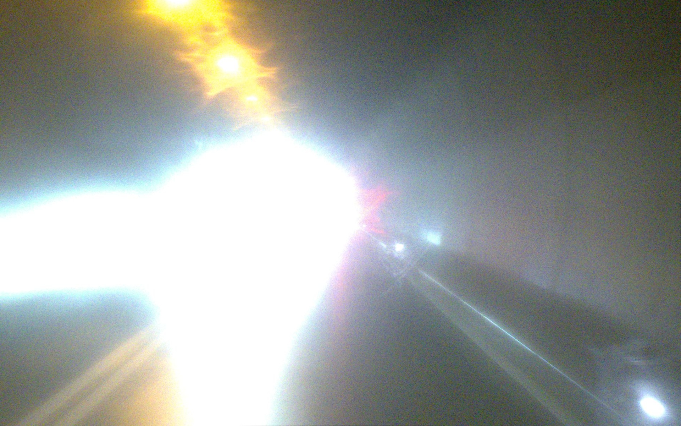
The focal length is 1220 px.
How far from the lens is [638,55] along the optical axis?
13027mm

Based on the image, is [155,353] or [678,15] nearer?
[678,15]

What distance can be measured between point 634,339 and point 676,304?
20.3 inches

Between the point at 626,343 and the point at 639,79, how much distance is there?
9.56 ft

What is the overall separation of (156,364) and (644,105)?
587cm

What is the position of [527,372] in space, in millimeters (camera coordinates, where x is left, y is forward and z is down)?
(-1666, 10675, 1426)

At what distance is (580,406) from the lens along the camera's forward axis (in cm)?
871

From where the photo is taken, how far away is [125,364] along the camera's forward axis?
36.6 feet

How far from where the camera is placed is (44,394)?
27.7 feet

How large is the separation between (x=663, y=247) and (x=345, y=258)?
78.3 feet

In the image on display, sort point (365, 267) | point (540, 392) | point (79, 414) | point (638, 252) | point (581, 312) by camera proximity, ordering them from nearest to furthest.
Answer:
1. point (79, 414)
2. point (540, 392)
3. point (638, 252)
4. point (581, 312)
5. point (365, 267)

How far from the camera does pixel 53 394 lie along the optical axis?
27.9 ft

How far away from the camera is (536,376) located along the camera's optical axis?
1056 centimetres

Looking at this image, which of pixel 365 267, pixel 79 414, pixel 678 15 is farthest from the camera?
pixel 365 267

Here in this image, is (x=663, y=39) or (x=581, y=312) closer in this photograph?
(x=663, y=39)

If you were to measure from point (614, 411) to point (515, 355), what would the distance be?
12.8 feet

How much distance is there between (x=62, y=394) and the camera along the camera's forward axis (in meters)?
8.88

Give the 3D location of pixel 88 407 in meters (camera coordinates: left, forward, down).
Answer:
(1.79, 8.74, 1.42)

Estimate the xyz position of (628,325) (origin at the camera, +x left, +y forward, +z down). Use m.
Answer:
(-3.07, 12.82, 1.22)

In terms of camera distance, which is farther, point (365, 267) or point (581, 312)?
point (365, 267)

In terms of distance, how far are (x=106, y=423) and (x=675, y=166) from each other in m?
6.21

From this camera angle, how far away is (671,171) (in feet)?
39.3

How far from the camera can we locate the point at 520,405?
8820 mm
